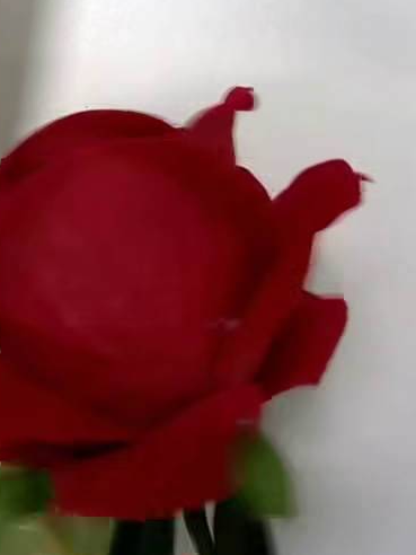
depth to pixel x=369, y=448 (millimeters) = 128
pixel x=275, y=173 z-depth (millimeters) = 133
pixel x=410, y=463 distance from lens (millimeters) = 128
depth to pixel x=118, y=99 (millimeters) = 134
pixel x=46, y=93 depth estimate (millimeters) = 133
